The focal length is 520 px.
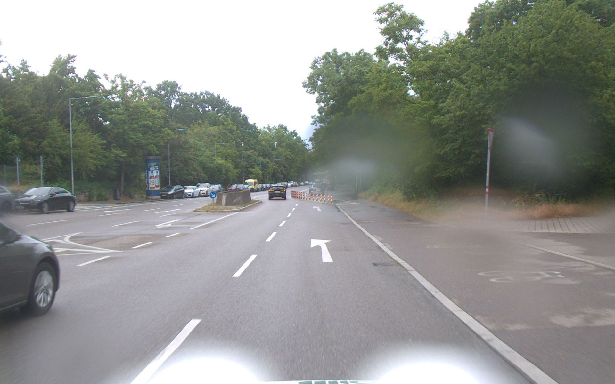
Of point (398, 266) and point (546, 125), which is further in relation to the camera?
point (546, 125)

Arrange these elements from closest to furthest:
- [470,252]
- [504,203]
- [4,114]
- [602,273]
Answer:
1. [602,273]
2. [470,252]
3. [504,203]
4. [4,114]

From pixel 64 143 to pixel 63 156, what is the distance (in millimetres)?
1046

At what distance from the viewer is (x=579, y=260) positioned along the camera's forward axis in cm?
976

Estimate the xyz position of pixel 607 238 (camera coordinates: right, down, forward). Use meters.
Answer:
(7.71, 1.24, 13.50)

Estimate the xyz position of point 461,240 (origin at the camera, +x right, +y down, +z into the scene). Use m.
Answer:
(4.01, 1.33, 13.96)

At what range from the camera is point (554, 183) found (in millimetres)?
25876

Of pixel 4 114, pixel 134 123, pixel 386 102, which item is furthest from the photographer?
pixel 134 123

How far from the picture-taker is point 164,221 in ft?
75.6

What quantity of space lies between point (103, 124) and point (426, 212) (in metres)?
35.8

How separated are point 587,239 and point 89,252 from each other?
12436mm

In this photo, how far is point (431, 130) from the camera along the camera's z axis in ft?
91.8

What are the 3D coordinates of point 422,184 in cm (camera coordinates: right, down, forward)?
(658, -25, 3080)

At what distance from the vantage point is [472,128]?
22.0 m

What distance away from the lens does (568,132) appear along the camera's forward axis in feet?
69.0

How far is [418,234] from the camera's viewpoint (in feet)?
54.0

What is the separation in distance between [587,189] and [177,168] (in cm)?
5197

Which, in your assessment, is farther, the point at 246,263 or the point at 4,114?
the point at 4,114

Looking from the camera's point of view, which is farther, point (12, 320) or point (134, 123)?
point (134, 123)

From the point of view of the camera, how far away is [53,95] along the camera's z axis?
4569 cm

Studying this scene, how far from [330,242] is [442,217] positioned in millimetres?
9288

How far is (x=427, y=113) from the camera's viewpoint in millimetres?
24289

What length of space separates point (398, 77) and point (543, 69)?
305 inches
